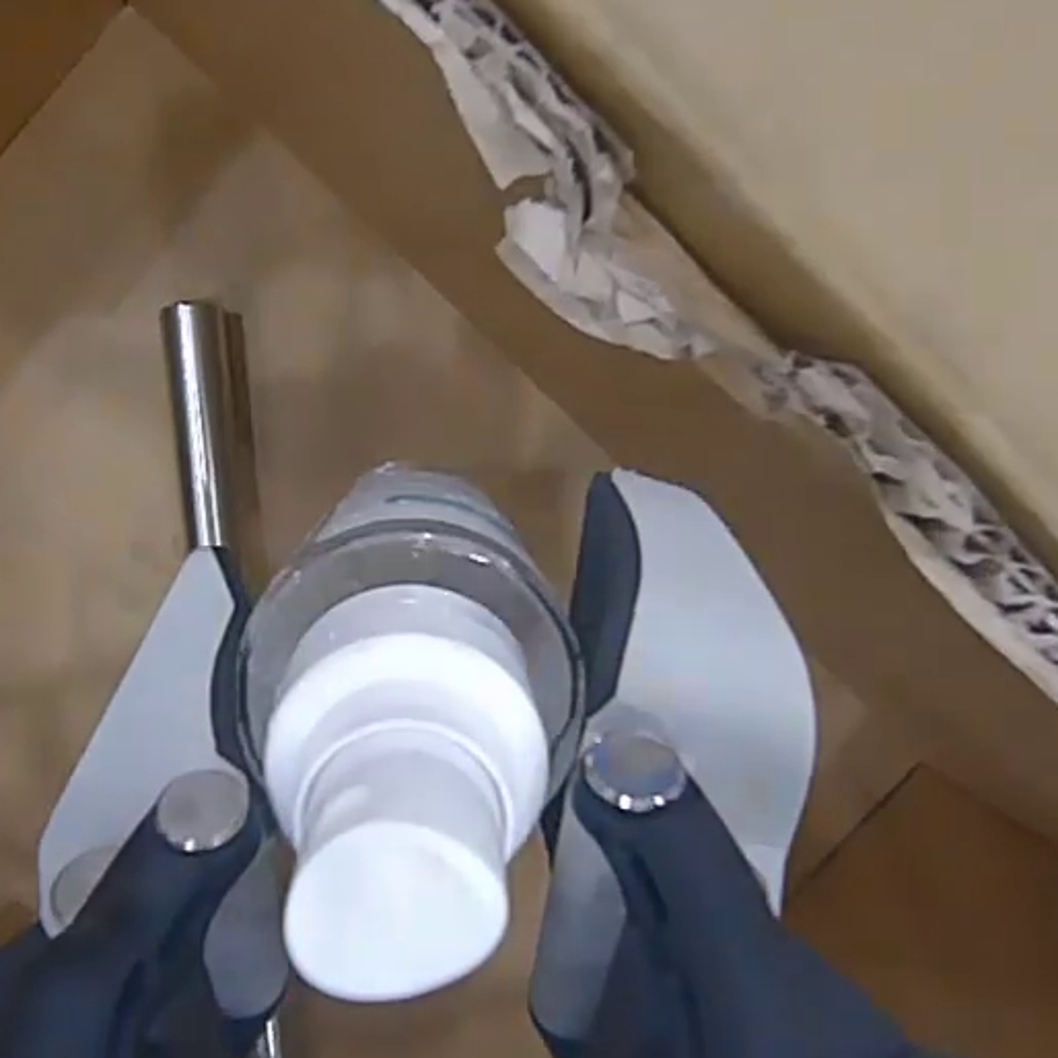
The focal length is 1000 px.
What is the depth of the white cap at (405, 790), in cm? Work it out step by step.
Physical span ≈ 3.5 cm
Edges: (405, 587), (405, 997)
Apparent span = 997 − 587 = 410 px
Depth = focal length × physical span / apparent span = 1000 × 3.5 / 410 = 8.5 cm
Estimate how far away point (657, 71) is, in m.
0.103
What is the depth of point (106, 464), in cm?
25.5
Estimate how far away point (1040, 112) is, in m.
0.103
